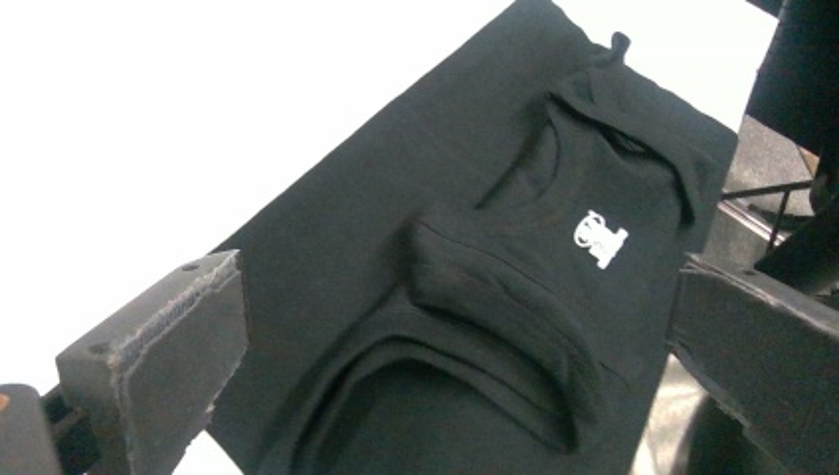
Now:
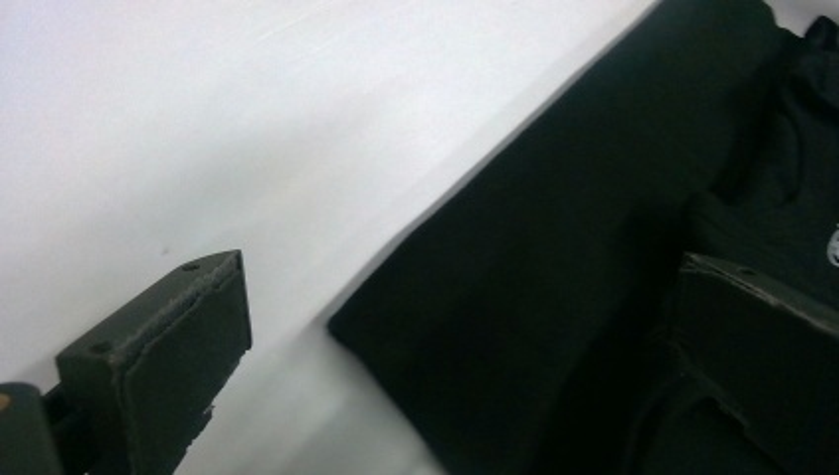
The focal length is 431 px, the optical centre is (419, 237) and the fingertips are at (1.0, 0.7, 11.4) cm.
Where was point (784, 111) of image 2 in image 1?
[551, 123]
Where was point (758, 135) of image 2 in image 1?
[531, 145]
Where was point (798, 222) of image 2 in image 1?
[539, 215]
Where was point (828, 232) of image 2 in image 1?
[576, 219]
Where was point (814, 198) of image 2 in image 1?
[564, 193]
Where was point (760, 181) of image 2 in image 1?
[512, 185]
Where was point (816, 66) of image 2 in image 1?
[574, 81]
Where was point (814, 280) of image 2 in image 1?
[553, 259]
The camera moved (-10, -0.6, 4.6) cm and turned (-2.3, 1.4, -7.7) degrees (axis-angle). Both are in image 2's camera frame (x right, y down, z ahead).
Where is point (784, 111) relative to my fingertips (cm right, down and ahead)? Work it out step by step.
Match in image 1: (551, 123)
Lens distortion: small
Without the rotation = (551, 123) rotated by (2.3, -1.4, 7.7) degrees = (556, 123)
Shift in x = 556 - 784 = -228 px
Pixels from centre = 556 - 419 = 137 px
Depth = (focal length * move right - pixels from centre * move ahead) / shift = (431 * (-10) - 137 * 4.6) / (-228) = (-4310 - 630.2) / (-228) = -4940.2 / (-228) = 21.7 cm
Right of the camera ≈ 18.6 cm
Down from the camera ≈ -6.4 cm
From the fingertips = (right, down, depth) - fingertips = (18.6, -6.4, 21.7) - (1.0, 0.7, 11.4) = (17.6, -7.1, 10.3) cm
Between the fingers? no
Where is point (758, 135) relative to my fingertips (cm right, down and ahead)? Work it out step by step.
Match in image 1: (531, 145)
Lens distortion: small
Without the rotation = (531, 145) rotated by (2.3, -1.4, 7.7) degrees = (533, 143)
Shift in x = 533 - 758 = -225 px
Pixels from centre = 533 - 419 = 114 px
Depth = (focal length * move right - pixels from centre * move ahead) / shift = (431 * (-10) - 114 * 4.6) / (-225) = (-4310 - 524.4) / (-225) = -4834.4 / (-225) = 21.5 cm
Right of the camera ≈ 17.1 cm
Down from the camera ≈ -5.2 cm
From the fingertips = (right, down, depth) - fingertips = (17.1, -5.2, 21.5) - (1.0, 0.7, 11.4) = (16.1, -5.9, 10.1) cm
Between the fingers? no
